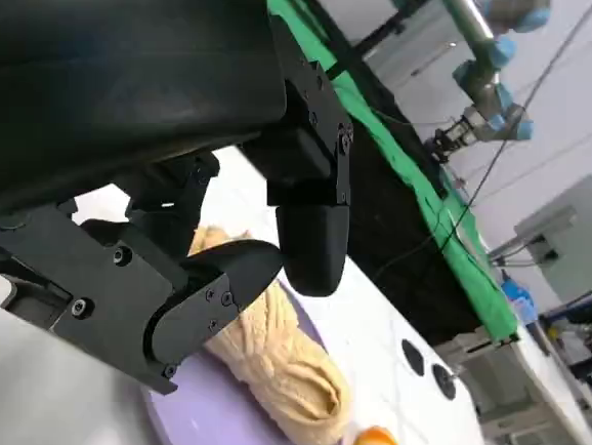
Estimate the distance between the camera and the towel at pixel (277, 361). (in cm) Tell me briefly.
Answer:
The camera is 26.7 centimetres from the towel at pixel (277, 361).
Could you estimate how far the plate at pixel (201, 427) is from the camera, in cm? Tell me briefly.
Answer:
25.5 centimetres.
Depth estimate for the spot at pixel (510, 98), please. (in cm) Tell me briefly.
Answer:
Estimated at 115.7 centimetres.
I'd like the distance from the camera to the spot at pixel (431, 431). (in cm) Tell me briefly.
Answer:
50.8 centimetres from the camera.
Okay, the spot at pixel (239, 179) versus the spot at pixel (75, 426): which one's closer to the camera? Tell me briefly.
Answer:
The closer one is the spot at pixel (75, 426).
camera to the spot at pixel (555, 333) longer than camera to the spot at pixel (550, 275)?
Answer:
Yep
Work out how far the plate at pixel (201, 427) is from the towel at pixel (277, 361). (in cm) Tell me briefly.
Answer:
Estimated: 6.3 centimetres.
